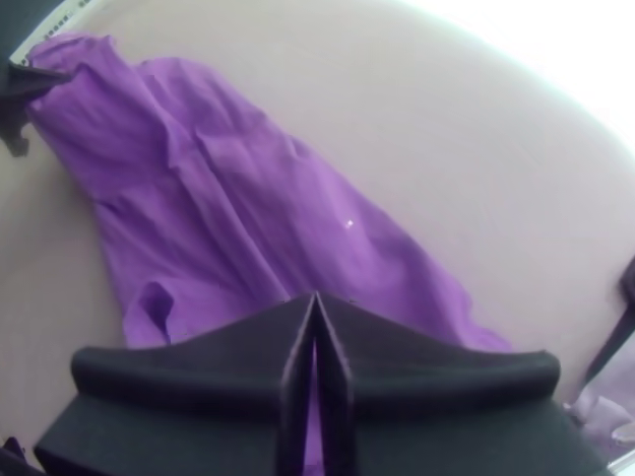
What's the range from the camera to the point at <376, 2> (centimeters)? 34.3 centimeters.
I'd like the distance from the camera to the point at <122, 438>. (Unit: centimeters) Looks like 3.3 centimeters.
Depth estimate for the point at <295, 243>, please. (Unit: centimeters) The camera is 23.5 centimeters from the point at <295, 243>.
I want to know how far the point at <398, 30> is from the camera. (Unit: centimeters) It's roughly 32.1 centimeters from the lens.
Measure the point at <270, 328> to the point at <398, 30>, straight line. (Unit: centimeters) ~36.1 centimeters
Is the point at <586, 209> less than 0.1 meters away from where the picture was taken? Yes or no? No
